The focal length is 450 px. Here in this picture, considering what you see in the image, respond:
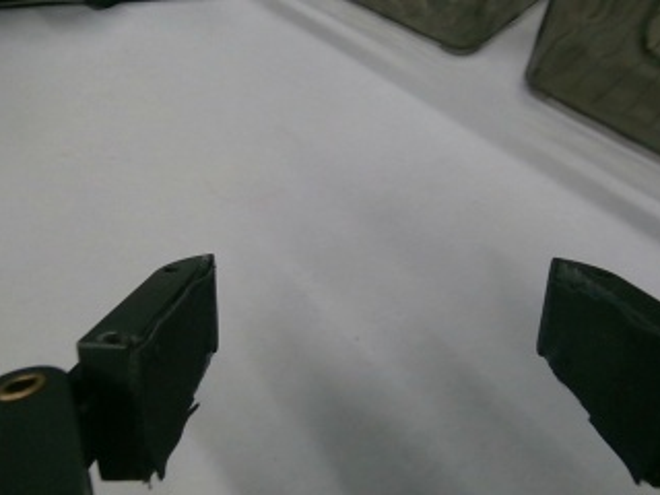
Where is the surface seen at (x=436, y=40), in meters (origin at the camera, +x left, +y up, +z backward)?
(-0.047, 0.092, -0.198)

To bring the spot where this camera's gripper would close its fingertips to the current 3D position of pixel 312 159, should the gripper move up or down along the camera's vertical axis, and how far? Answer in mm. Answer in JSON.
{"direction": "up", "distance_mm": 40}

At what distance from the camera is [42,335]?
144mm

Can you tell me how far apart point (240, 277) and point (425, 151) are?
83 mm

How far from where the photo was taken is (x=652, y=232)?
0.463ft

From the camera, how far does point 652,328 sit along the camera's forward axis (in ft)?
0.220

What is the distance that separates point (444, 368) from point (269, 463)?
0.054 meters

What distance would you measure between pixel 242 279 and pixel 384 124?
84 mm

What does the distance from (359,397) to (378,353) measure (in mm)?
13

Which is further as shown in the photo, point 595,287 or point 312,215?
point 312,215

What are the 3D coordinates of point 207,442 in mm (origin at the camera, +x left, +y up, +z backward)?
(33, -53, -121)

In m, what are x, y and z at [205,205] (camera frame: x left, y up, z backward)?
(0.046, 0.016, -0.165)

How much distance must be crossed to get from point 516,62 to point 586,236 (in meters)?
0.088

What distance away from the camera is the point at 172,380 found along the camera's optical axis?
0.235ft

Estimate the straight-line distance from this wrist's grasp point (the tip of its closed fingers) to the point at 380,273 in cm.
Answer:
3.2

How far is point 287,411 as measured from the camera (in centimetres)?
12.3

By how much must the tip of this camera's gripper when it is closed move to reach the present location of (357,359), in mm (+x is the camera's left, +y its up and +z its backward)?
(2, -26, -17)

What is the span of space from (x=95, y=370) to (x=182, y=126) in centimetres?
14.8

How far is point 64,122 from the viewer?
7.88 inches

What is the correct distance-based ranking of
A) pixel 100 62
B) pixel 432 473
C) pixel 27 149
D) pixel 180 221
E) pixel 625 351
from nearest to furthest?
pixel 625 351, pixel 432 473, pixel 180 221, pixel 27 149, pixel 100 62

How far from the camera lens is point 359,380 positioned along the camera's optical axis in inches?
4.95

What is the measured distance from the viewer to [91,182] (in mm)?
178

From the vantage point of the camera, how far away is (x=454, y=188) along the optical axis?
0.158 metres

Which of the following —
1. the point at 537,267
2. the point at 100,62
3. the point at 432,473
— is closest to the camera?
the point at 432,473

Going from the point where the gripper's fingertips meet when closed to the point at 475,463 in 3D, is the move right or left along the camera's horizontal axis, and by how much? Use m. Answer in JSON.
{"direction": "right", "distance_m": 0.027}

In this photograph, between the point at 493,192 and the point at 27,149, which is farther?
the point at 27,149
